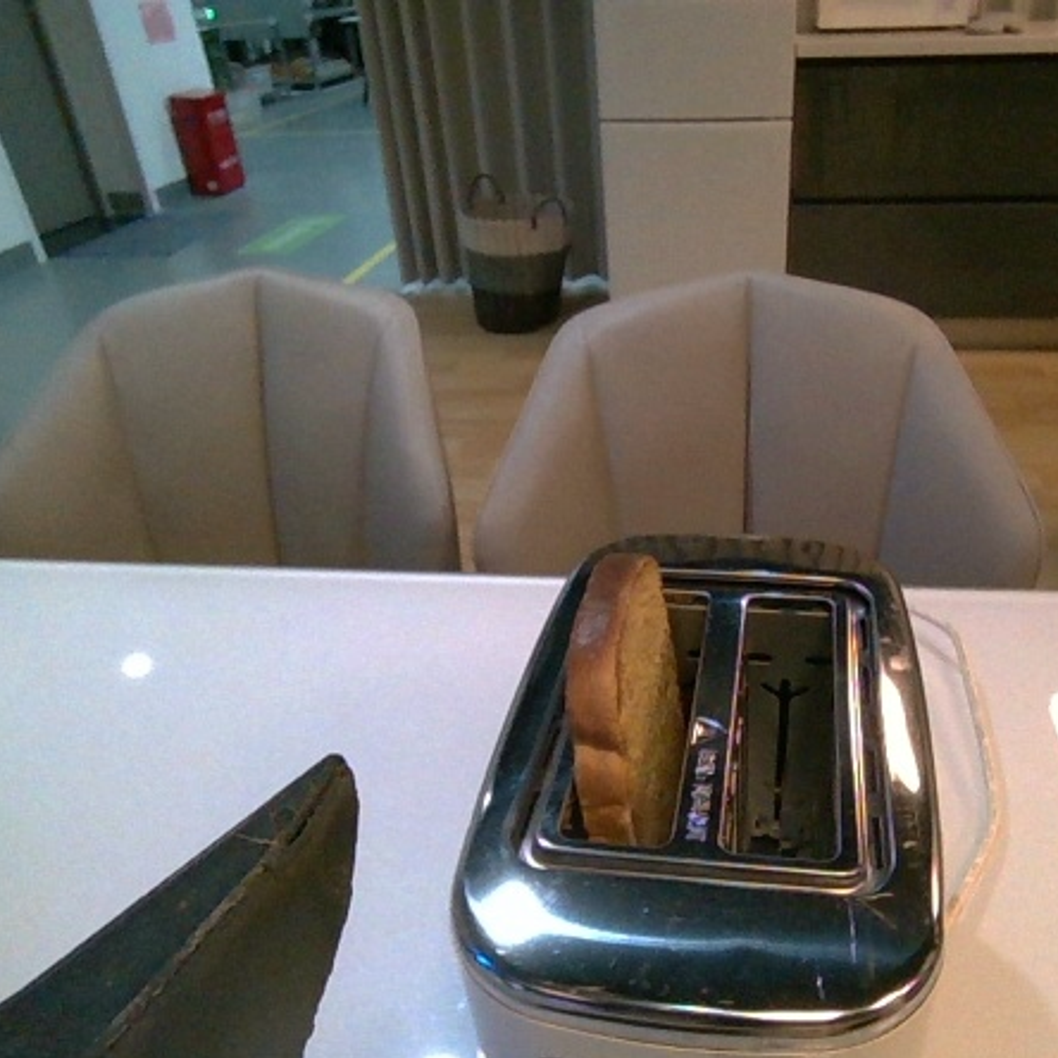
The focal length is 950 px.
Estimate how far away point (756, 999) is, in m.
0.27
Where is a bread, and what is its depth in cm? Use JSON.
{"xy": [623, 666], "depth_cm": 33.2}
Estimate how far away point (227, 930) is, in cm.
7.4
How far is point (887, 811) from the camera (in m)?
0.31
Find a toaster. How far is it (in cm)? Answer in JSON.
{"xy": [718, 987], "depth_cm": 26.8}
